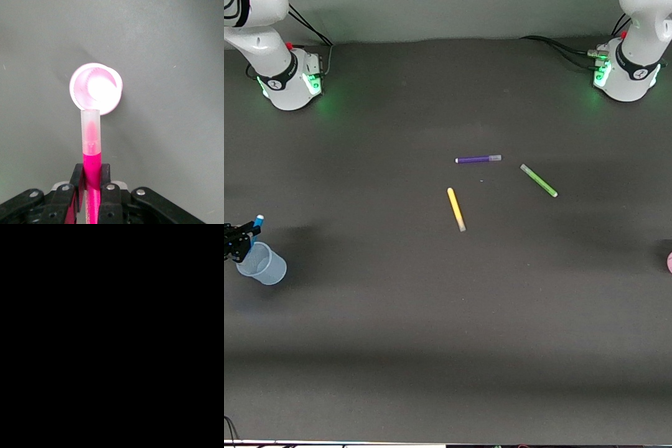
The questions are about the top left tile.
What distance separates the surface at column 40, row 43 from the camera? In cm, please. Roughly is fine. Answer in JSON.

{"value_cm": 40}

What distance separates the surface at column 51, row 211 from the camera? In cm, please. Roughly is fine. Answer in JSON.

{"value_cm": 9}

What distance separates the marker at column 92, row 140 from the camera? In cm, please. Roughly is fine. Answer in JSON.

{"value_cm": 14}

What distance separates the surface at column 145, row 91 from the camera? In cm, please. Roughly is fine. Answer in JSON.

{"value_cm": 40}

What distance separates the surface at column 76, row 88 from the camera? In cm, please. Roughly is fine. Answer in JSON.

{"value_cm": 34}

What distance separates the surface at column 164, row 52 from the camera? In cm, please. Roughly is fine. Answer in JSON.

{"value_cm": 38}

